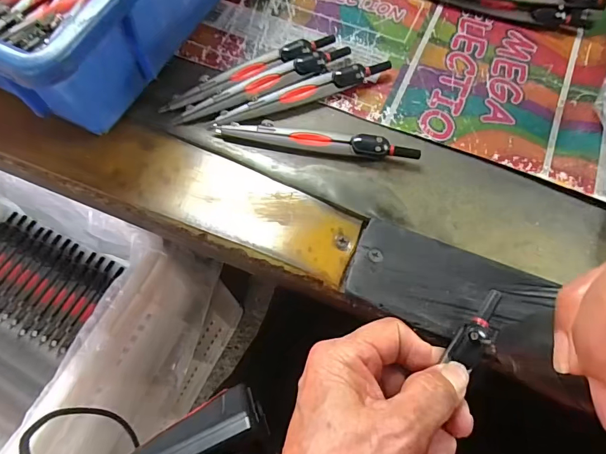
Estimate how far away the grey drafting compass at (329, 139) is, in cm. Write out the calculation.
Edges: (213, 127), (421, 153)
Physical span ≈ 13.4 cm
Apparent span = sqrt((421 - 213)^2 + (153 - 127)^2) = 210 px
Focal length ≈ 400 px
Distance = focal length * physical span / apparent span = 400 * 13.4 / 210 = 25.5 cm
